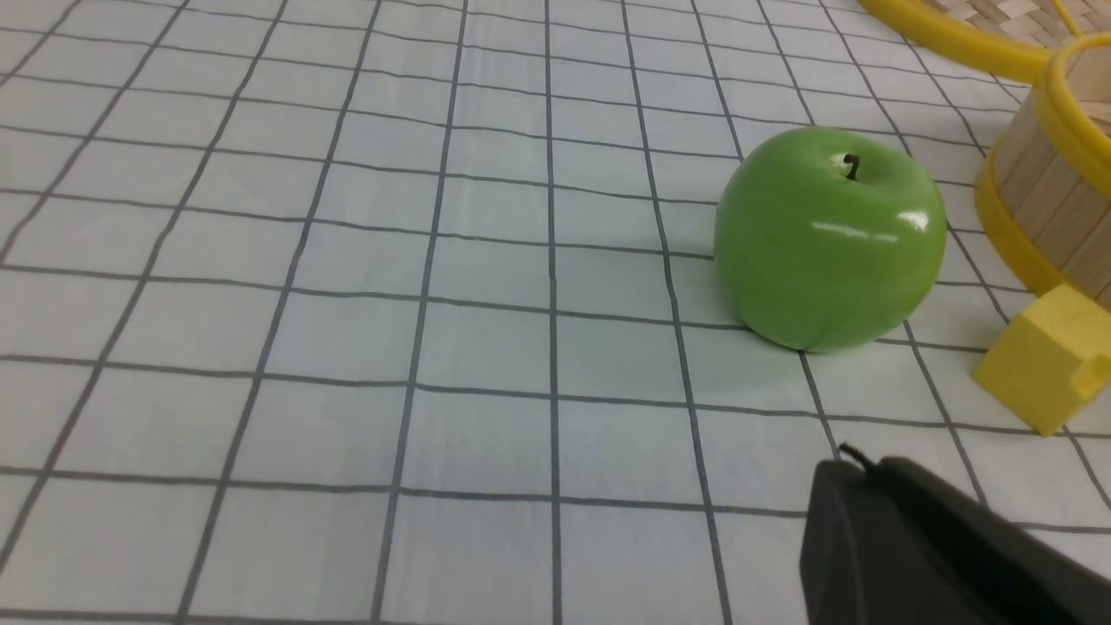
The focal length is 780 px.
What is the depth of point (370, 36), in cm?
42.0
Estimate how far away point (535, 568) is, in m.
0.224
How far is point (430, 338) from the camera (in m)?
0.278
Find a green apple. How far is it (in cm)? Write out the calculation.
Position in the image: (831, 209)
Endpoints: (719, 201), (932, 283)
Size in the image = √((932 − 719)² + (283 − 201)²) = 228 px
Actual size ≈ 7.7 cm
Distance from the camera = focal length × actual size ÷ size in the image = 780 × 7.7 ÷ 228 = 26.3 cm
